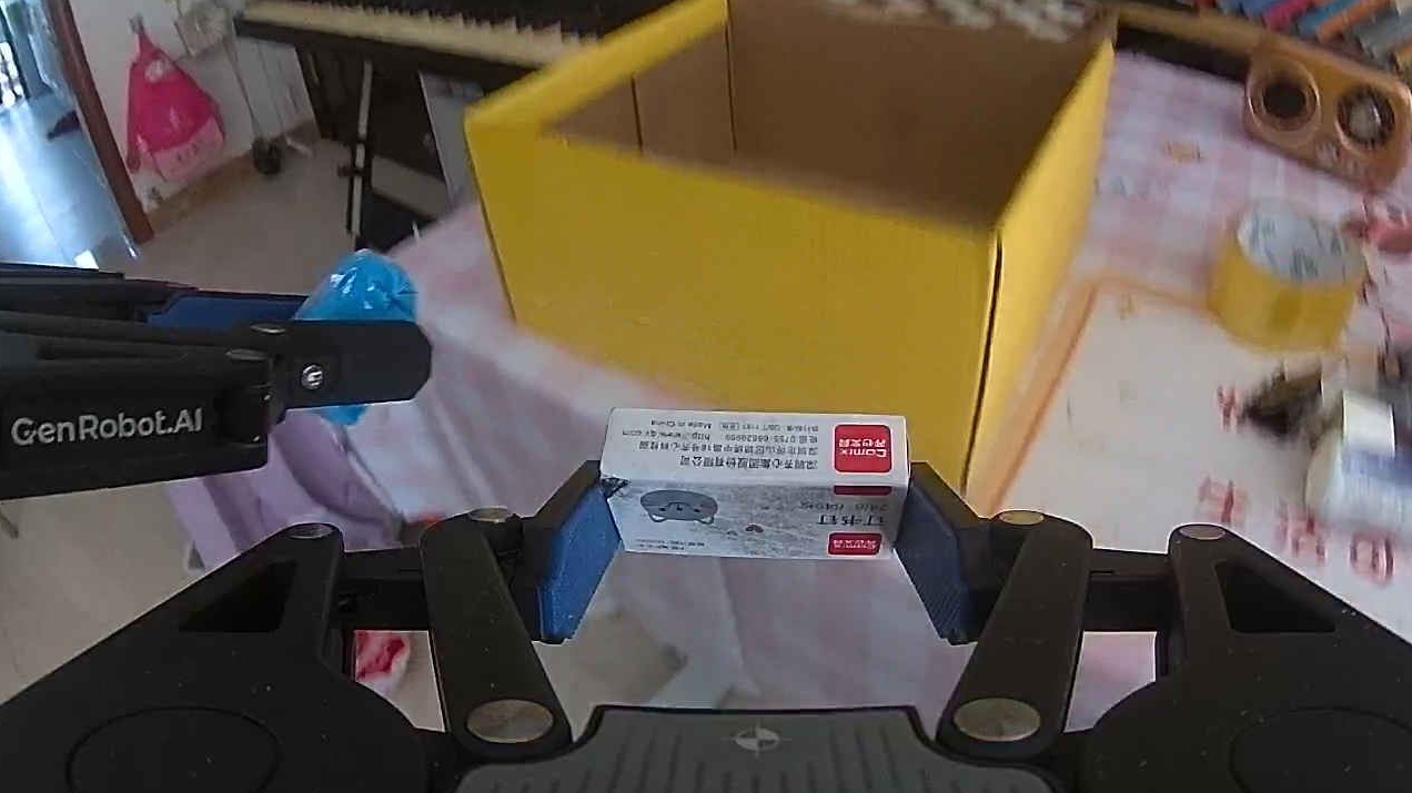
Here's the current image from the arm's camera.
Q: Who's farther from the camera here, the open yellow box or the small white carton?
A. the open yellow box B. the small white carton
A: A
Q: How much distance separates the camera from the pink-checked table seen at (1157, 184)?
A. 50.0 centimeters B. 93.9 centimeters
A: A
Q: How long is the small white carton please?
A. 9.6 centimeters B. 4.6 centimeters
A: B
